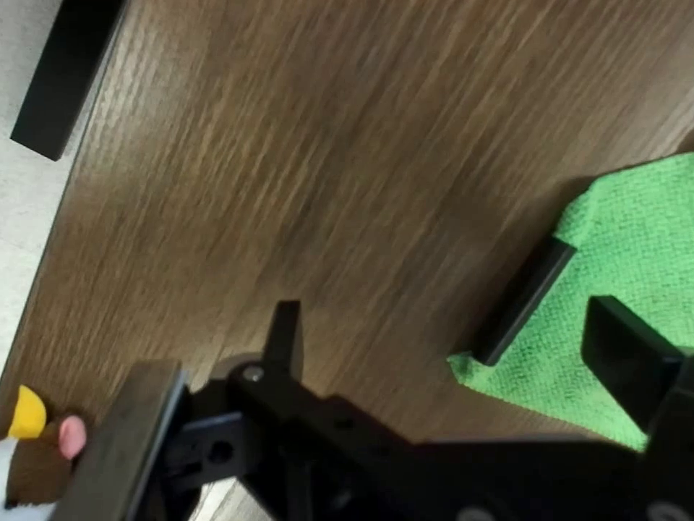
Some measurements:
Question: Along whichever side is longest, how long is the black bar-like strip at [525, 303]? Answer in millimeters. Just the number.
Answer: 50

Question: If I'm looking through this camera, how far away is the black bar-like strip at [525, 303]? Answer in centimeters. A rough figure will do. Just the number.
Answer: 18

